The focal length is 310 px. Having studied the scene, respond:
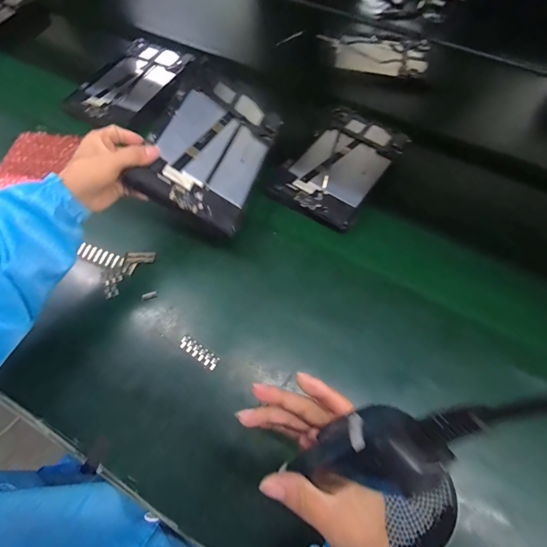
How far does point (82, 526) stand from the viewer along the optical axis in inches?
11.17

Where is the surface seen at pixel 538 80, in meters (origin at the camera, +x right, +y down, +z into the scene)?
(0.631, -0.460, 0.742)

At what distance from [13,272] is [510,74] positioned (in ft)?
3.537

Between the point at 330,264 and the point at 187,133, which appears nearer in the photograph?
the point at 187,133

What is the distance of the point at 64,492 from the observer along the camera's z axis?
0.303m

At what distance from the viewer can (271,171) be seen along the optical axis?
0.516m

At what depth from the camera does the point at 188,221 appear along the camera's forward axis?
0.492m

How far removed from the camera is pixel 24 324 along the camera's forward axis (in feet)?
1.109

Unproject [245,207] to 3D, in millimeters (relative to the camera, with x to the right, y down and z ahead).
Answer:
(-45, -105, 500)

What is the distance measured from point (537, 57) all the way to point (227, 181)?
2.938ft

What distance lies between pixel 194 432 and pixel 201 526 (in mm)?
93

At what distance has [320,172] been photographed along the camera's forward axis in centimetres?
52.1

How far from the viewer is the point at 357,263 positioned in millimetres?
469

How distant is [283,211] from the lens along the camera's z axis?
19.67 inches

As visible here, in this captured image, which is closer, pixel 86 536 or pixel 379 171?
pixel 86 536

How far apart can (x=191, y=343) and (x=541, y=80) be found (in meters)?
0.978

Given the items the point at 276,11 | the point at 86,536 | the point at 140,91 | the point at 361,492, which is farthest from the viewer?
the point at 276,11

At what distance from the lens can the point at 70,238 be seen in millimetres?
354

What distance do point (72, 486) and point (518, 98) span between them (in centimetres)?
113.2

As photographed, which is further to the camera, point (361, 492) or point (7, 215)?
point (7, 215)

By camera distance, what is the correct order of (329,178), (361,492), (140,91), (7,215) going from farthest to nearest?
1. (140,91)
2. (329,178)
3. (7,215)
4. (361,492)

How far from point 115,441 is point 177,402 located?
8.2cm

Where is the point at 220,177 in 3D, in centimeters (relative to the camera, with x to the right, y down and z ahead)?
(-7.3, -13.2, 43.0)
